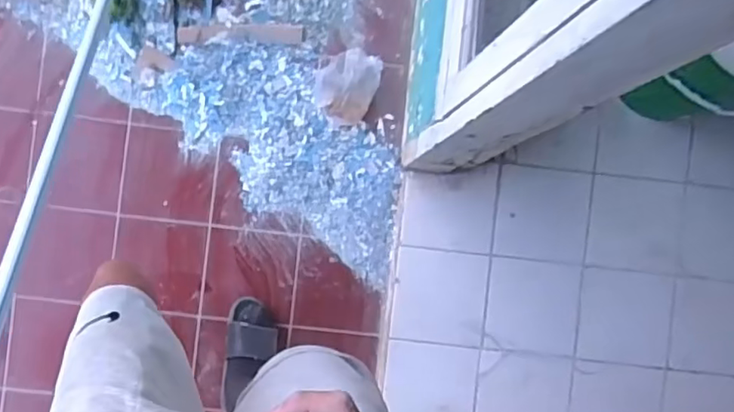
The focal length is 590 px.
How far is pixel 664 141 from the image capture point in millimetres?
1332

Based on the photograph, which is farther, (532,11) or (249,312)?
(249,312)

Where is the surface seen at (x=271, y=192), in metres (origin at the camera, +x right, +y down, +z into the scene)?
(-0.206, -0.028, 1.232)

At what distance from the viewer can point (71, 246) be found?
1.15 meters

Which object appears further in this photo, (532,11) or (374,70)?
(374,70)

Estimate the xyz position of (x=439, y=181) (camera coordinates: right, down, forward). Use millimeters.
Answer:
(138, -46, 1257)

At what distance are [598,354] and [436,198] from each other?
46.4 cm

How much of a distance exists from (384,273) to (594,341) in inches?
17.61

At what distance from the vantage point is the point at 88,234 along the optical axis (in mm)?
1161

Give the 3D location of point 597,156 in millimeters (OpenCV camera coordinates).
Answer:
(456, -94, 1314)

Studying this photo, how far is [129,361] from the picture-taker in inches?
20.40

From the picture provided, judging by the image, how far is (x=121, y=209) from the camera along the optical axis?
1.18 meters

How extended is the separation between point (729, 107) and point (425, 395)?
2.442ft

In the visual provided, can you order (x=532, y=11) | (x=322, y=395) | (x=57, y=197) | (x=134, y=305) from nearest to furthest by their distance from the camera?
(x=322, y=395), (x=134, y=305), (x=532, y=11), (x=57, y=197)

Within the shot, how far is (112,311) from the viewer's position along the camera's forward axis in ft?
1.90

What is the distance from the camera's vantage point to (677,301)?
1.32 m

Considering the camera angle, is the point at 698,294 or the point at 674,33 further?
the point at 698,294

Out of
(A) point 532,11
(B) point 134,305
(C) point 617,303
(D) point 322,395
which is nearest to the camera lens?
(D) point 322,395

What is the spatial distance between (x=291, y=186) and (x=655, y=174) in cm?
75.9

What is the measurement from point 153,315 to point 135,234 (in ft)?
2.09

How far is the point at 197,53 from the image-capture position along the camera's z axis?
3.990 ft

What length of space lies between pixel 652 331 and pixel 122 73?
1216 millimetres

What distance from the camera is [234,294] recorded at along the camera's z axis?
3.945ft
